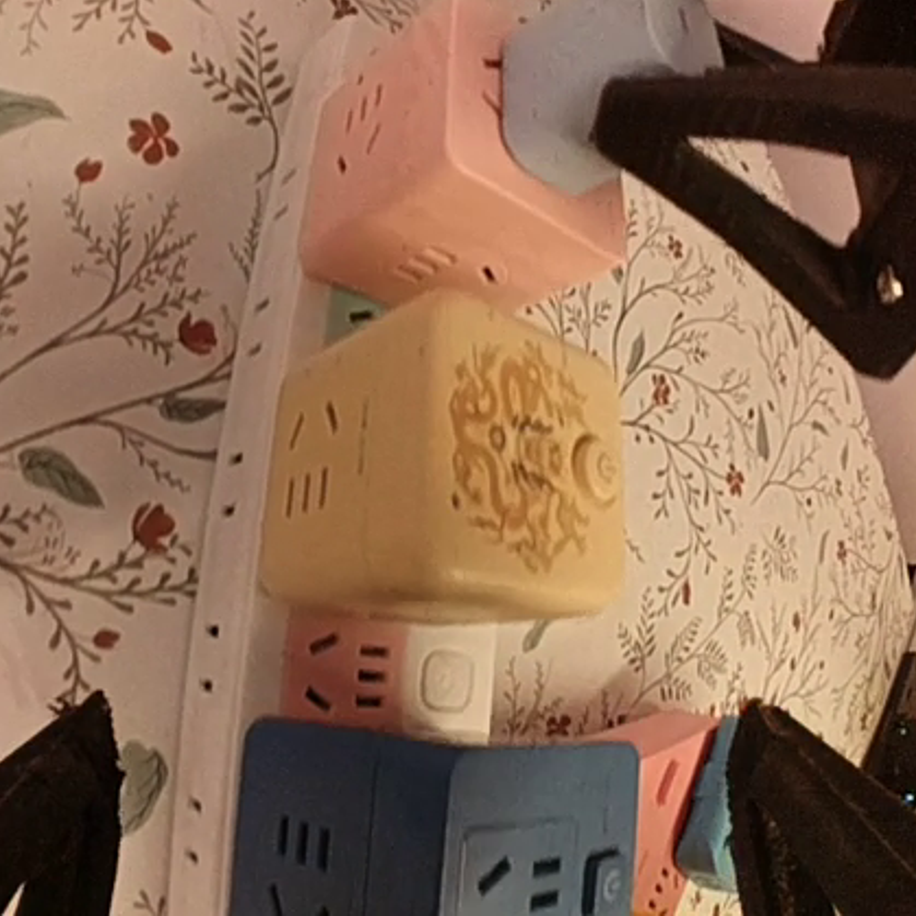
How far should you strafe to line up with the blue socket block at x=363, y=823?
10 mm left.
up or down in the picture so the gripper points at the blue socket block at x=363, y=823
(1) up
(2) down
2
